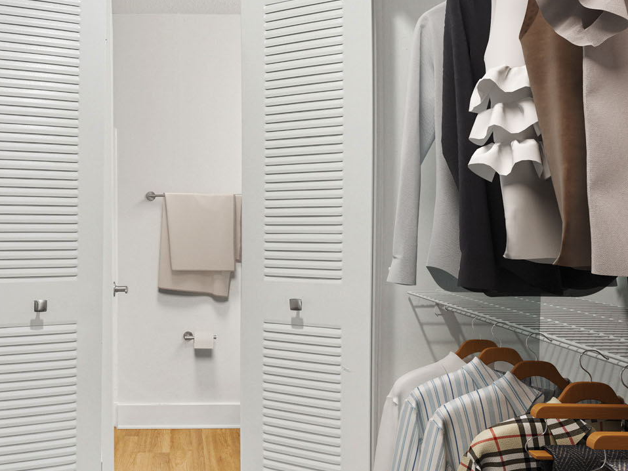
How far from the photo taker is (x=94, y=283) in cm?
189

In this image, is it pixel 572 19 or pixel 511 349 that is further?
pixel 511 349

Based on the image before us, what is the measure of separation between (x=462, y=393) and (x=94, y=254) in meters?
1.04

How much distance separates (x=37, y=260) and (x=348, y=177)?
0.90m

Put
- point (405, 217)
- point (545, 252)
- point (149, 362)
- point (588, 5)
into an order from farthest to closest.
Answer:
point (149, 362)
point (405, 217)
point (545, 252)
point (588, 5)

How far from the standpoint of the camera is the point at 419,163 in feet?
5.58

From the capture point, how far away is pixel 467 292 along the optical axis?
1984mm

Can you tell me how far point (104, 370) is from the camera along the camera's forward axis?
2009mm

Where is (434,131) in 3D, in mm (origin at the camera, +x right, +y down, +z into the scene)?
(275, -250, 1702)

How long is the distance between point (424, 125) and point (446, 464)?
2.63ft

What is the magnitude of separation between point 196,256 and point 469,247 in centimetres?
255

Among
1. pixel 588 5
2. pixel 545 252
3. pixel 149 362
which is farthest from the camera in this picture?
pixel 149 362

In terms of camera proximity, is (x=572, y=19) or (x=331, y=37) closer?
(x=572, y=19)

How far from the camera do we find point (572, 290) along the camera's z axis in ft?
4.26

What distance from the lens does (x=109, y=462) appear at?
2073mm

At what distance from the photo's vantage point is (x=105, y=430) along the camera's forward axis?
2.06 m

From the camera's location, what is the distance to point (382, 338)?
209cm

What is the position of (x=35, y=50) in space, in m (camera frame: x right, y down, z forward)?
(-0.78, -0.52, 1.77)

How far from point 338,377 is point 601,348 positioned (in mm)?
749

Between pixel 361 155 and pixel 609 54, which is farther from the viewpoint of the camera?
pixel 361 155

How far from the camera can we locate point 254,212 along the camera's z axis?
2.00 m

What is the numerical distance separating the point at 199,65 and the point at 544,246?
3006 mm

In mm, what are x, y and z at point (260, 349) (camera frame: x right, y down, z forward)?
(-166, 338, 2008)
